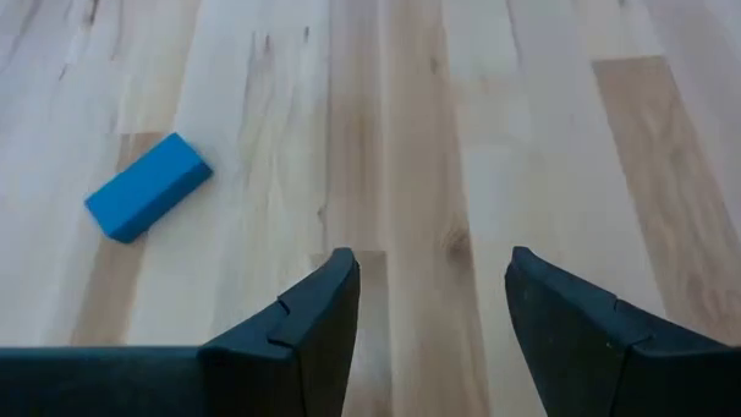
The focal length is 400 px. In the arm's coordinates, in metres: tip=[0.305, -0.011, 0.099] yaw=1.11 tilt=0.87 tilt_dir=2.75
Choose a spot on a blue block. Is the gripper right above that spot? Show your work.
Blue block: pixel (148, 188)
Spot straight below the gripper: (431, 333)
Gap right in the picture ≈ -0.148 m
Gap up in the picture ≈ 0.072 m
Picture right, in the arm's axes = (cos(yaw), sin(yaw)) = (cos(1.11), sin(1.11)) = (0.445, 0.896)
Picture up, in the arm's axes = (-sin(yaw), cos(yaw)) = (-0.896, 0.445)
Move = gap right × picture right + gap up × picture up = -0.148 × (0.445, 0.896) + 0.072 × (-0.896, 0.445) = (-0.130, -0.101) m
New position = tip + move = (0.305, -0.011) + (-0.130, -0.101) = (0.175, -0.112) m
Distance to move = √((-0.130)² + (-0.101)²) = 0.165 m
Lined up (within 0.02 m)? 0.165 ≥ 0.02, so no
